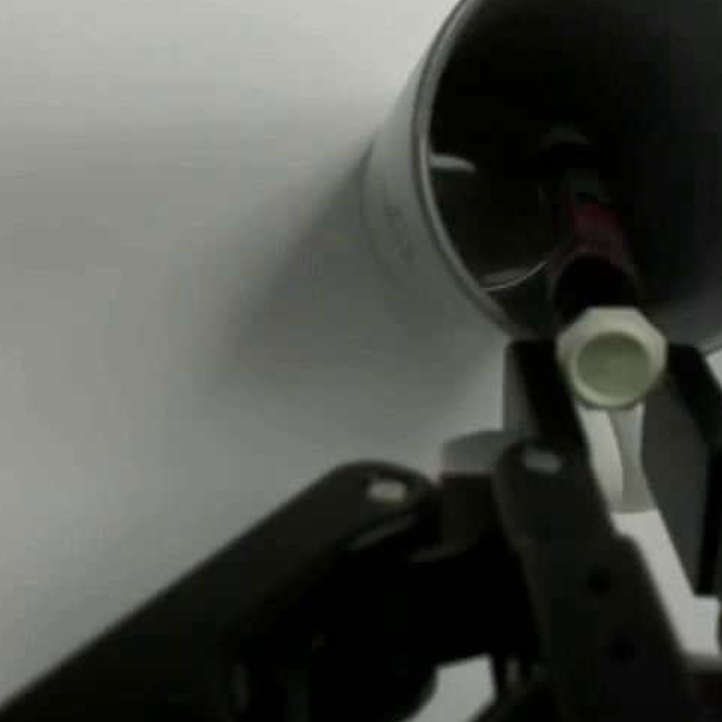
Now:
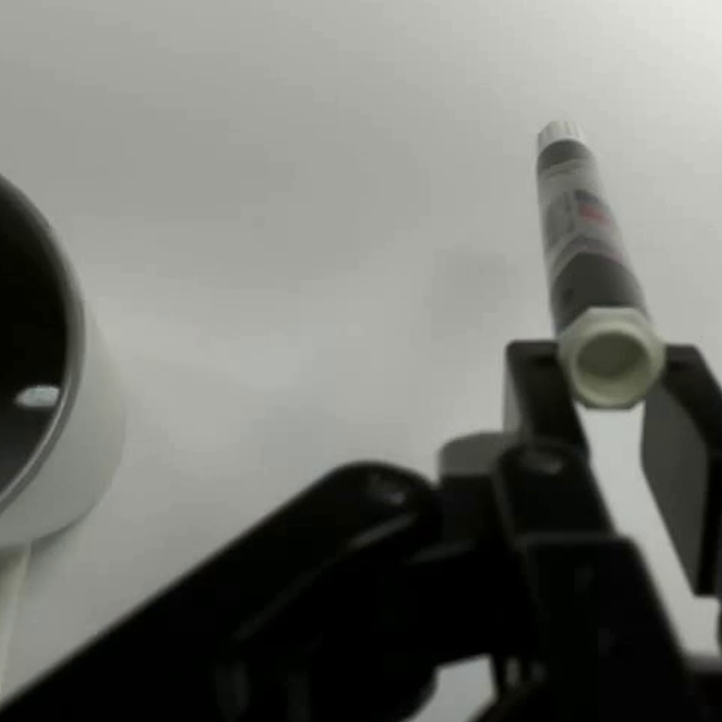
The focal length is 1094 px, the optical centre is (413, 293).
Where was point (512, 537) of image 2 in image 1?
on the gripper
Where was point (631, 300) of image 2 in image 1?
moved
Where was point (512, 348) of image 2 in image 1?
on the gripper
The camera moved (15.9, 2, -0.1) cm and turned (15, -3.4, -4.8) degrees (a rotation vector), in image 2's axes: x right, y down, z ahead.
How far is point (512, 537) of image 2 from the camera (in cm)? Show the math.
In image 1: it moves with the camera, so can't triangulate
Depth ≈ 10.9 cm
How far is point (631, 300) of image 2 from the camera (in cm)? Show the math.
In image 1: it moved, so can't triangulate
Depth ≈ 16.9 cm
